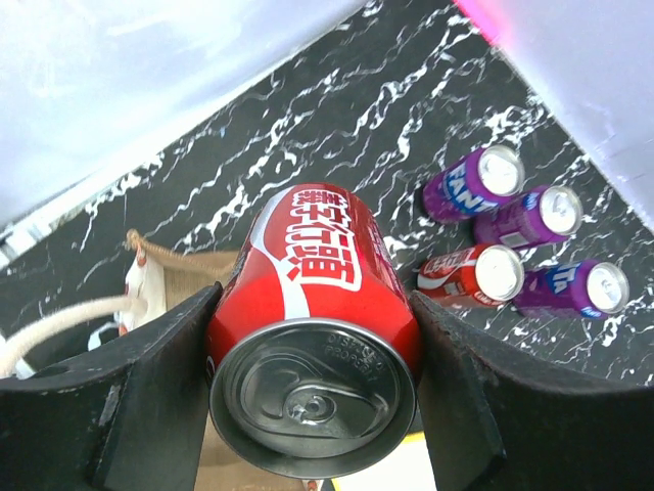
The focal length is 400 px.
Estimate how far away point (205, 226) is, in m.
0.437
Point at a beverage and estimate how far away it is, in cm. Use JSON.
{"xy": [482, 275], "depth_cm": 38.1}
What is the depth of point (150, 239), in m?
0.420
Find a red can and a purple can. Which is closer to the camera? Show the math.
Red can: at (314, 337), depth ≈ 9.8 cm
Purple can: at (486, 178), depth ≈ 40.3 cm
Depths: 9.8 < 40.3
Closer: red can
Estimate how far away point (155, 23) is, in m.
0.318
